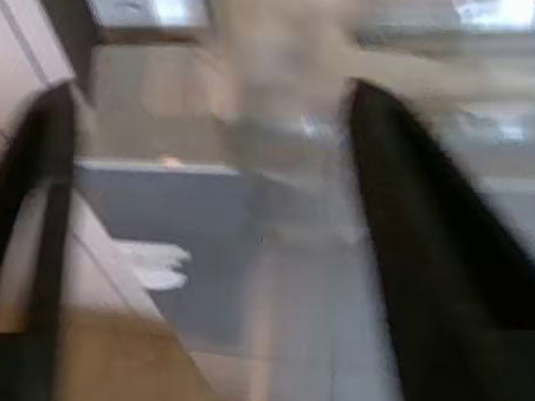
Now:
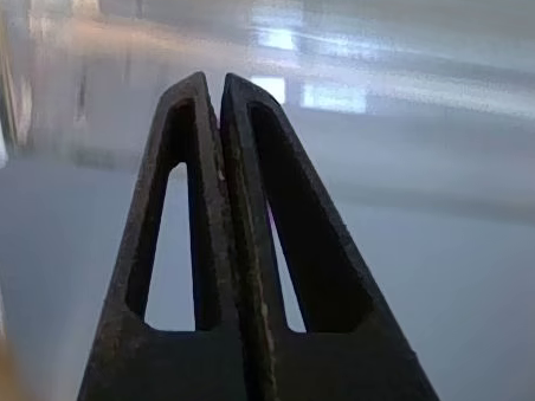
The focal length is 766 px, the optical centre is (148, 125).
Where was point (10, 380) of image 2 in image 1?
[198, 371]
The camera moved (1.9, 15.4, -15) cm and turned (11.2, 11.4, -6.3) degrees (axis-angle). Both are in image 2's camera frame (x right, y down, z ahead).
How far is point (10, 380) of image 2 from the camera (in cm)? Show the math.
In image 1: (198, 371)
Lens distortion: small
Without the rotation = (198, 371) rotated by (-11.2, -11.4, 6.3) degrees = (3, 549)
Shift in y = 549 - 380 = 169 px
Pixels from centre = 549 - 125 = 424 px
Depth = (focal length * move down - pixels from centre * move ahead) / shift = (766 * 15.4 - 424 * (-15)) / 169 = (11796.4 - (-6360)) / 169 = 18156.4 / 169 = 107.4 cm
